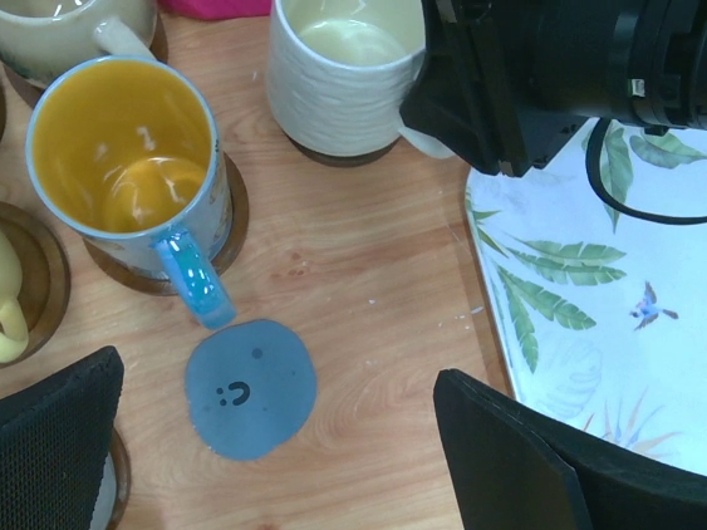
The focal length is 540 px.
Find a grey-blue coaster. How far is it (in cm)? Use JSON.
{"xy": [249, 371], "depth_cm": 34.8}
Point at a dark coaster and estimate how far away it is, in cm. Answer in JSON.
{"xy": [45, 270], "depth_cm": 34.4}
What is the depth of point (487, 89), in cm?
21.4
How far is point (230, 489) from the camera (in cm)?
34.2
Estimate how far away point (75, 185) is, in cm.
27.1
